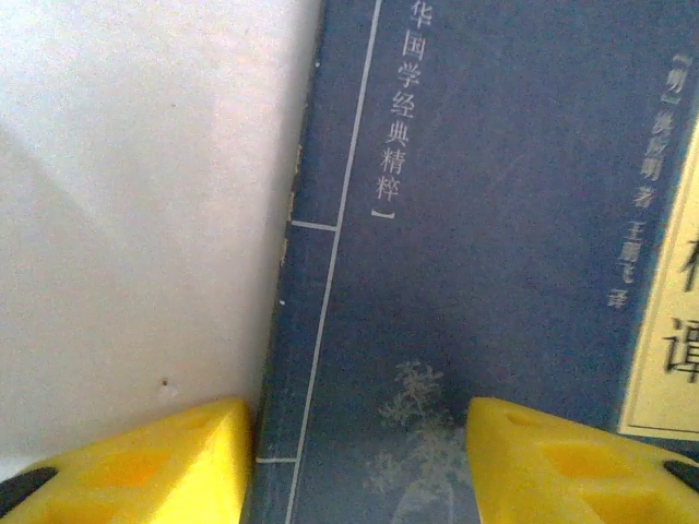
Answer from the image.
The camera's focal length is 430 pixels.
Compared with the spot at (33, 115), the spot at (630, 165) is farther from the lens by 3.4 centimetres.
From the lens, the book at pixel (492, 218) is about 9.0 centimetres away.
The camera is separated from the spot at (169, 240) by 7.5 centimetres.
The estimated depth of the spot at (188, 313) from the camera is 7.9 centimetres.
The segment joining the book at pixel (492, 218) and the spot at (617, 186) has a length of 3.3 centimetres.
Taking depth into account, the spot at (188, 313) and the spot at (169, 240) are 1.4 centimetres apart.
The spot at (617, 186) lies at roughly 9.6 centimetres from the camera.
